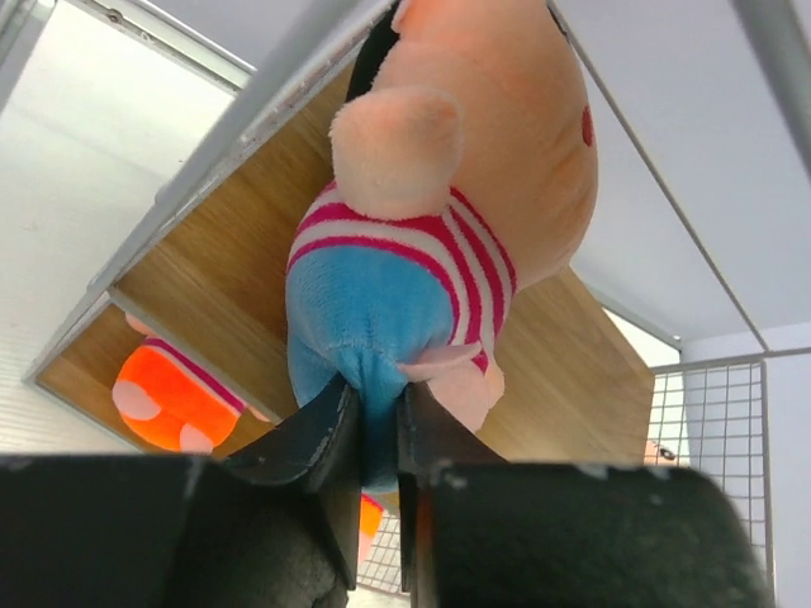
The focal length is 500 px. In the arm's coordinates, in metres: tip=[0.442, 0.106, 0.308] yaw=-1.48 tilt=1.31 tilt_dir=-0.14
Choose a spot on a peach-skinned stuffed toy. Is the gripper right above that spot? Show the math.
Peach-skinned stuffed toy: pixel (458, 203)
Going straight down, the gripper lands at: (386, 366)
Offset right in the picture ≈ 0.002 m
Offset up in the picture ≈ 0.043 m
Picture right, in the arm's axes = (cos(yaw), sin(yaw)) = (cos(-1.48), sin(-1.48)) = (0.091, -0.996)
Picture up, in the arm's axes = (-sin(yaw), cos(yaw)) = (0.996, 0.091)
Move = offset right × picture right + offset up × picture up = 0.002 × (0.091, -0.996) + 0.043 × (0.996, 0.091) = (0.043, 0.002) m
New position = tip + move = (0.442, 0.106) + (0.043, 0.002) = (0.485, 0.108) m
Length of the move = √(0.043² + 0.002²) = 0.043 m
Lined up (within 0.02 m)? 0.043 ≥ 0.02, so no
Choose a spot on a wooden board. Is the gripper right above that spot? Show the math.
Wooden board: pixel (80, 376)
Going straight down, the gripper lands at: (386, 366)
Offset right in the picture ≈ -0.049 m
Offset up in the picture ≈ 0.033 m
Picture right, in the arm's axes = (cos(yaw), sin(yaw)) = (cos(-1.48), sin(-1.48)) = (0.091, -0.996)
Picture up, in the arm's axes = (-sin(yaw), cos(yaw)) = (0.996, 0.091)
Move = offset right × picture right + offset up × picture up = -0.049 × (0.091, -0.996) + 0.033 × (0.996, 0.091) = (0.028, 0.052) m
New position = tip + move = (0.442, 0.106) + (0.028, 0.052) = (0.470, 0.158) m
Length of the move = √(0.028² + 0.052²) = 0.059 m
Lined up (within 0.02 m)? 0.059 ≥ 0.02, so no
